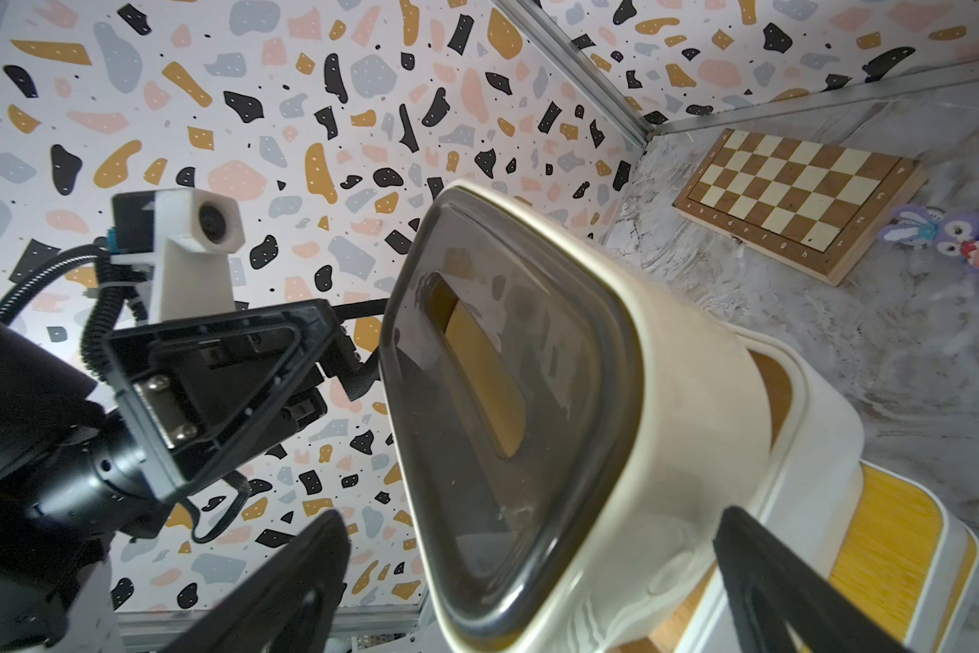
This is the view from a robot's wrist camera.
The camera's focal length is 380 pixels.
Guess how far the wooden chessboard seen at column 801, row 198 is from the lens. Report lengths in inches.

16.4 in

